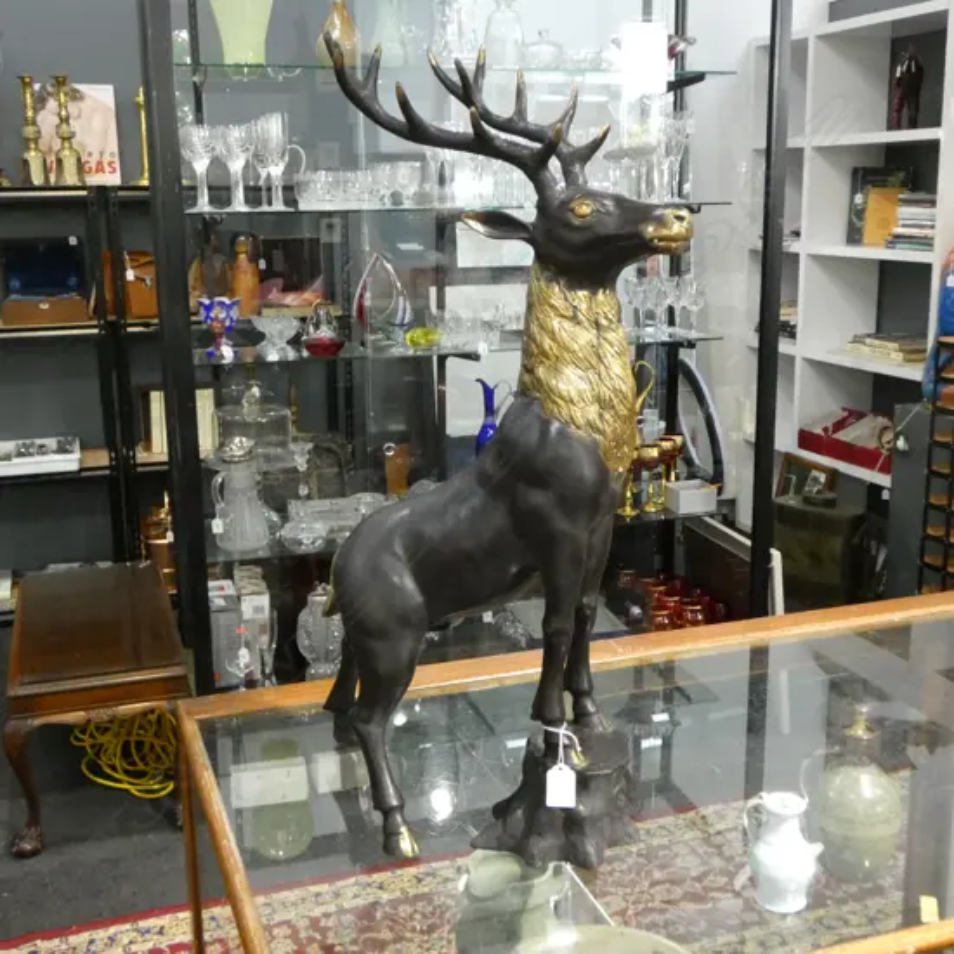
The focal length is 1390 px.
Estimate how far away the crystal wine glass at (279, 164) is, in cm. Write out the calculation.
Edge pixels: (268, 113), (283, 208)
Real size ≈ 20.8 cm
Apparent size = √((283 - 268)² + (208 - 113)²) = 96 px
Distance from the camera = focal length × real size / apparent size = 1390 × 20.8 / 96 = 301.2 cm
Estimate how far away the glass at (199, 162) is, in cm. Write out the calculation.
Edge pixels: (196, 124), (204, 211)
Real size ≈ 18.5 cm
Apparent size = √((204 - 196)² + (211 - 124)²) = 87 px
Distance from the camera = focal length × real size / apparent size = 1390 × 18.5 / 87 = 295.6 cm
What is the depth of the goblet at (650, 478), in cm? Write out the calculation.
Edge pixels: (651, 444), (653, 512)
Real size ≈ 18.1 cm
Apparent size = √((653 - 651)² + (512 - 444)²) = 68 px
Distance from the camera = focal length × real size / apparent size = 1390 × 18.1 / 68 = 370.0 cm
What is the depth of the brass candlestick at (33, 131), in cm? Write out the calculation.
Edge pixels: (22, 75), (37, 186)
Real size ≈ 31.2 cm
Apparent size = √((37 - 22)² + (186 - 75)²) = 112 px
Distance from the camera = focal length × real size / apparent size = 1390 × 31.2 / 112 = 387.2 cm
